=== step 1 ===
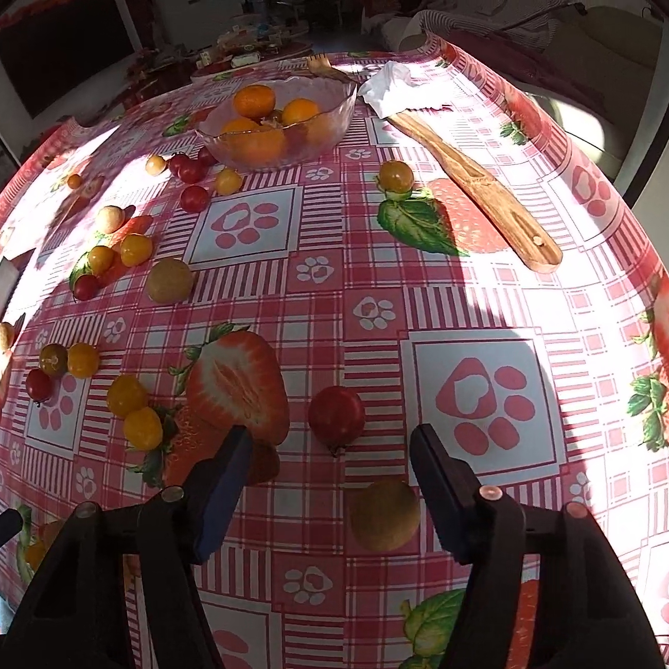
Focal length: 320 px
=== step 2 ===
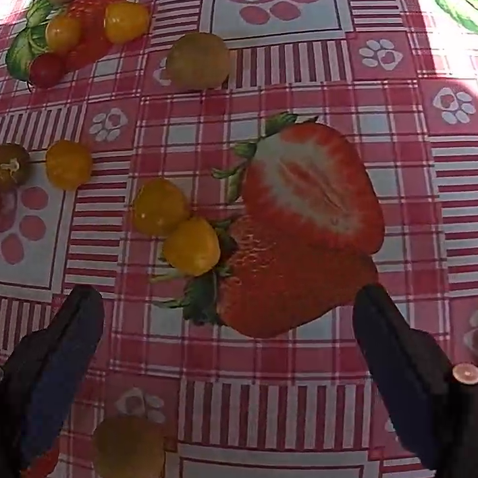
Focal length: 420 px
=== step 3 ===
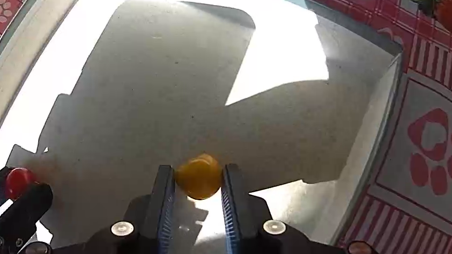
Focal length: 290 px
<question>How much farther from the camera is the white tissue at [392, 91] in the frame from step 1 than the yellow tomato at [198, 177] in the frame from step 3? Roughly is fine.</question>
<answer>97 mm</answer>
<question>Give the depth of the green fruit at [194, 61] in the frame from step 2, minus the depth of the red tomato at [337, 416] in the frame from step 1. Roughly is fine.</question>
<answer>52 mm</answer>
